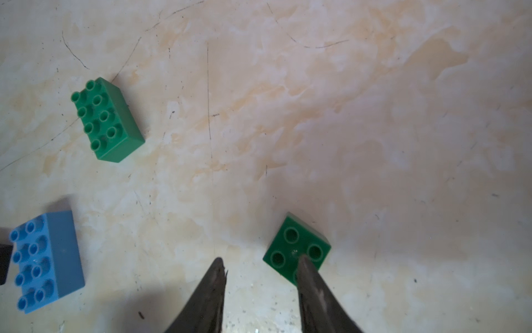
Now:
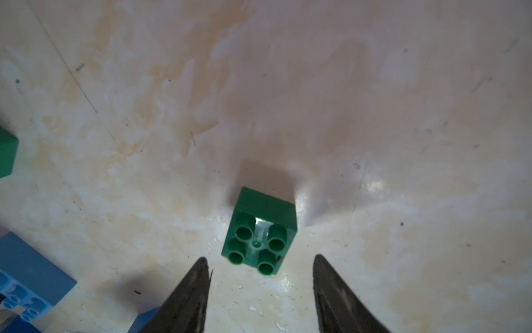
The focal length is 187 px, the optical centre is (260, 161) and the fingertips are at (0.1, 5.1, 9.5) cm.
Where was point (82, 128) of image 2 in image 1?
[194, 145]
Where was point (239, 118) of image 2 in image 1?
[301, 165]
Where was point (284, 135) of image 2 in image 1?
[327, 183]
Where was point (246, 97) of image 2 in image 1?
[308, 154]
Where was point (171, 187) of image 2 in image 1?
[235, 202]
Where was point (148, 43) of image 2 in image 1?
[261, 114]
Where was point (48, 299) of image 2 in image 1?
[59, 287]
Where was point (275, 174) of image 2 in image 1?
[317, 209]
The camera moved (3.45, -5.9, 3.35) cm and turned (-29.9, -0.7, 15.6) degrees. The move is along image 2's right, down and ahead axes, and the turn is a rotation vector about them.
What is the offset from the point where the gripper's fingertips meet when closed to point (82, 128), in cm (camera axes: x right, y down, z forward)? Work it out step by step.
Same point in image 1: (194, 145)
Lens distortion: small
Corrected for the turn = (194, 145) rotated by (29.9, 0.7, -15.6) degrees = (168, 57)
Disparity in x = 168 − 82 = 86 px
Pixels from centre = 168 − 260 = -92 px
Depth = (focal length × move right − pixels from centre × move ahead) ÷ disparity = (187 × 3.45 − (-92) × 3.35) ÷ 86 = (645.15 − (-308.2)) ÷ 86 = 953.35 ÷ 86 = 11.1 cm
Right of the camera ≈ -10.6 cm
Down from the camera ≈ -1.8 cm
From the fingertips = (right, down, depth) − fingertips = (-10.6, -1.8, 11.1) − (0.1, 5.1, 9.5) = (-10.7, -6.9, 1.6) cm
Between the fingers? no
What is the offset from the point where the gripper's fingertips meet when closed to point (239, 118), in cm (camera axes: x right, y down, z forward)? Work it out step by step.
Same point in image 1: (301, 165)
Lens distortion: small
Corrected for the turn = (301, 165) rotated by (29.9, 0.7, -15.6) degrees = (295, 45)
Disparity in y = 45 − 118 = -73 px
Pixels from centre = 45 − 161 = -116 px
Depth = (focal length × move down − pixels from centre × move ahead) ÷ disparity = (187 × (-5.9) − (-116) × 3.35) ÷ (-73) = (-1103.3 − (-388.6)) ÷ (-73) = -714.7 ÷ (-73) = 9.8 cm
Right of the camera = (x − centre x) × depth ÷ focal length = (239 − 260) × 9.8 ÷ 187 = -1.1 cm
Down from the camera = (y − centre y) × depth ÷ focal length = (118 − 161) × 9.8 ÷ 187 = -2.3 cm
From the fingertips = (right, down, depth) − fingertips = (-1.1, -2.3, 9.8) − (0.1, 5.1, 9.5) = (-1.2, -7.4, 0.3) cm
Between the fingers? no
